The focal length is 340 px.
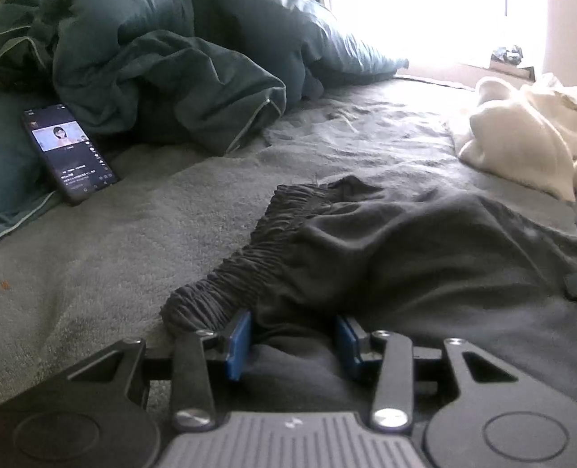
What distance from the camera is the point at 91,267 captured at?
17.5 centimetres

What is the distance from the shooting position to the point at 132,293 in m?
0.157

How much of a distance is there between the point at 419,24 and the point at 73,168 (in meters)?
2.619

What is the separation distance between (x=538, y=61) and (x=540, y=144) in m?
2.182

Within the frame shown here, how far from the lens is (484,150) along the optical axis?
1.167 ft

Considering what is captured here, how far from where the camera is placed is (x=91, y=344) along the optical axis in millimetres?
124

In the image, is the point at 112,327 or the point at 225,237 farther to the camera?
the point at 225,237

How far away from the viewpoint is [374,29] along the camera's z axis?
6.763 feet

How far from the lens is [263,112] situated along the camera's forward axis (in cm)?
38.6

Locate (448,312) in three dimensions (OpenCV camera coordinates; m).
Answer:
(0.073, 0.035, 0.137)

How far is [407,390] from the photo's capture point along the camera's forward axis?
6.8cm

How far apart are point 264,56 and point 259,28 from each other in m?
0.048

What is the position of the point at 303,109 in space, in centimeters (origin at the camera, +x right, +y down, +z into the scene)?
(2.7, -23.0, 59.0)

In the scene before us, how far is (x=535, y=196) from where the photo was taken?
11.85 inches

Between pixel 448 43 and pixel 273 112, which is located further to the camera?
pixel 448 43

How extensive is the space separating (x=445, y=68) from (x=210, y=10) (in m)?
1.999

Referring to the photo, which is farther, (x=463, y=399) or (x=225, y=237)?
(x=225, y=237)
